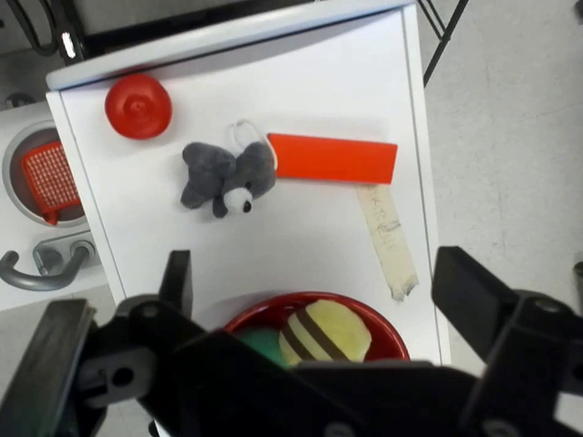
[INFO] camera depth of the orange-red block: 31.4 cm
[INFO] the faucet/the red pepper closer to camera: the red pepper
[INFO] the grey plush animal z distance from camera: 29.2 cm
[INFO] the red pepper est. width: 3.8 cm
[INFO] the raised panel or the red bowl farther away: the red bowl
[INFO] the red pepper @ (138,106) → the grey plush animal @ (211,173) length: 6.3 cm
